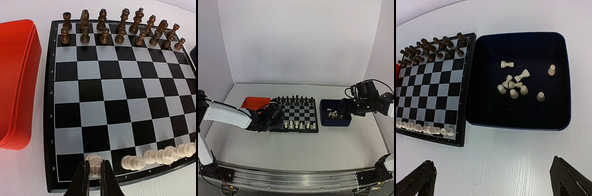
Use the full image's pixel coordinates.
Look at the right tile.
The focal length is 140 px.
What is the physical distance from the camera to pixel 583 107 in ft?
0.80

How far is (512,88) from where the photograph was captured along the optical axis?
0.29m

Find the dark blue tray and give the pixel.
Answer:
[562, 118]

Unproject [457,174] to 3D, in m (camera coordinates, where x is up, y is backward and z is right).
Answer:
(-0.172, -0.279, -0.082)

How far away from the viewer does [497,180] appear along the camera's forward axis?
0.25 m

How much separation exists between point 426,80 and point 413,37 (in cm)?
24.3

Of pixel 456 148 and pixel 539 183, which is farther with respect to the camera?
pixel 456 148

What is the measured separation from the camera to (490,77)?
0.31m

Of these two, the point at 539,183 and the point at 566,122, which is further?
the point at 539,183

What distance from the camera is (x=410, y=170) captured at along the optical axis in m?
0.32

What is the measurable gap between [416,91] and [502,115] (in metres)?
0.24

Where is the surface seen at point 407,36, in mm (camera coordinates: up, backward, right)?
(253, -464, -357)

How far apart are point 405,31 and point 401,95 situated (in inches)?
12.98

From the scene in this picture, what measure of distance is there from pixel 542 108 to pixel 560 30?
203 mm

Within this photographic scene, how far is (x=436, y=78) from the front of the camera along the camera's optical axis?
13.25 inches

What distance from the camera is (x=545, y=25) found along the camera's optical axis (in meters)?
0.31

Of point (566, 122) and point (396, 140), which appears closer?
point (566, 122)

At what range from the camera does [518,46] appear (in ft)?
0.96
